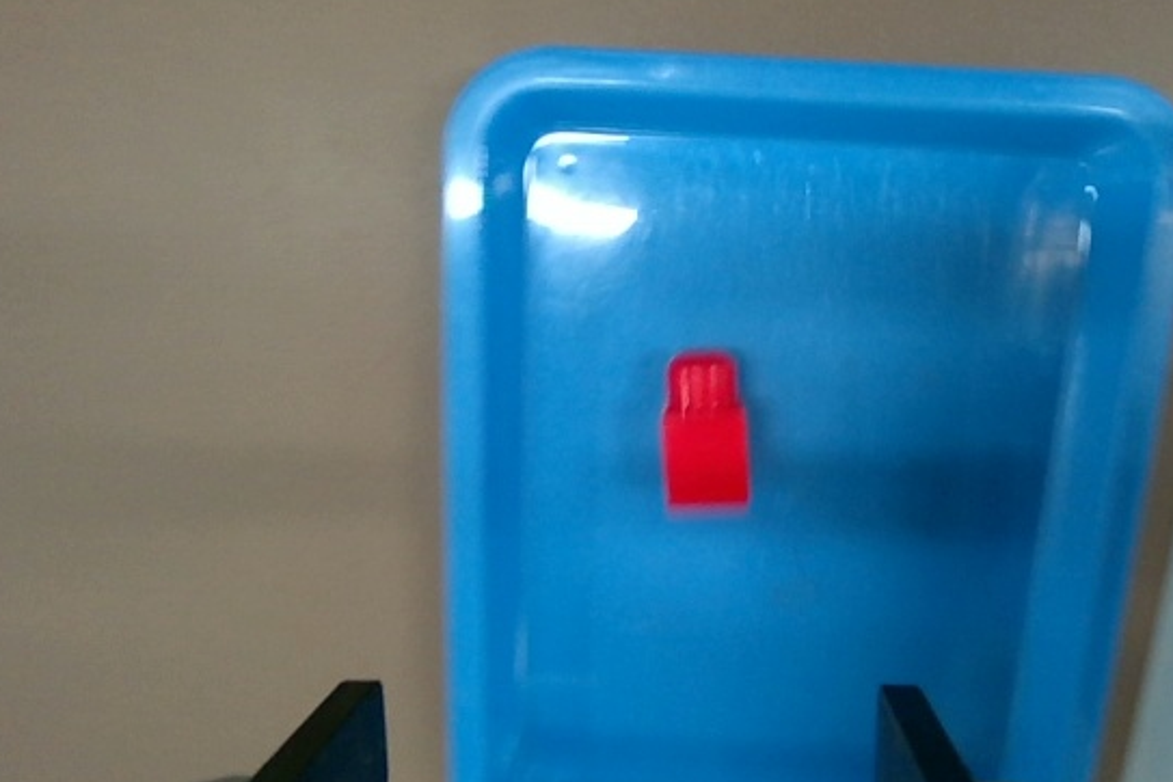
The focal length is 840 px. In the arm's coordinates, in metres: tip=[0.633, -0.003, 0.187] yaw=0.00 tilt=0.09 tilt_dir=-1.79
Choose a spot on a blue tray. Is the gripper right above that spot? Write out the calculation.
Blue tray: pixel (932, 258)
Spot straight below the gripper: (664, 506)
Gap right in the picture ~ 0.107 m
Gap up in the picture ~ 0.092 m
Picture right, in the arm's axes = (cos(yaw), sin(yaw)) = (cos(0.00), sin(0.00)) = (1.000, 0.000)
Picture up, in the arm's axes = (-sin(yaw), cos(yaw)) = (0.000, 1.000)
Move = gap right * picture right + gap up * picture up = 0.107 * (1.000, 0.000) + 0.092 * (0.000, 1.000) = (0.107, 0.092) m
Target = tip + move = (0.633, -0.003) + (0.107, 0.092) = (0.740, 0.089) m
Distance to move = sqrt(0.107**2 + 0.092**2) = 0.141 m
Lined up (within 0.02 m)? 0.141 >= 0.02, so no
